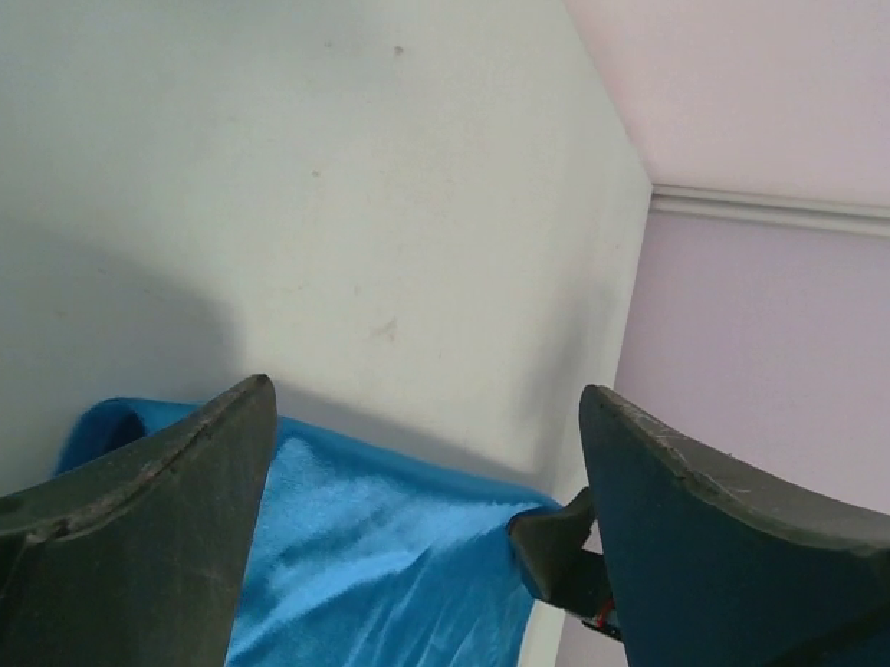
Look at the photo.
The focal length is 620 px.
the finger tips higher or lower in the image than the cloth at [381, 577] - higher
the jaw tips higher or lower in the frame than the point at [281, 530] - higher
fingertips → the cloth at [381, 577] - 129 mm
